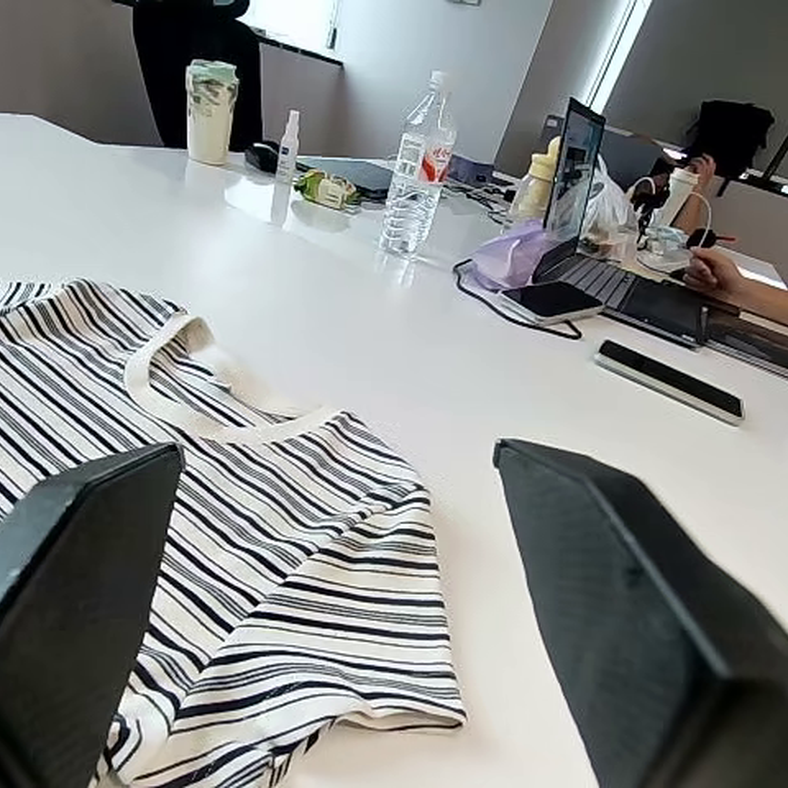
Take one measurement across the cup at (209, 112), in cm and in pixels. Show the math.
Real span ≈ 7.8 cm
Edge pixels: (187, 112), (232, 112)
Apparent span = 232 - 187 = 45 px
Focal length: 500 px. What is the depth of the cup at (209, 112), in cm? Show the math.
Depth = focal length × real span / apparent span = 500 × 7.8 / 45 = 86.7 cm
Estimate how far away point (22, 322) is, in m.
0.343
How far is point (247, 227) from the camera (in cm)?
70.4
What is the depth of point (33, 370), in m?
0.317
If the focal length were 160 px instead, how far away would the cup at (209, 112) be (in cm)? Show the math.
Depth = focal length × real span / apparent span = 160 × 7.8 / 45 = 27.7 cm
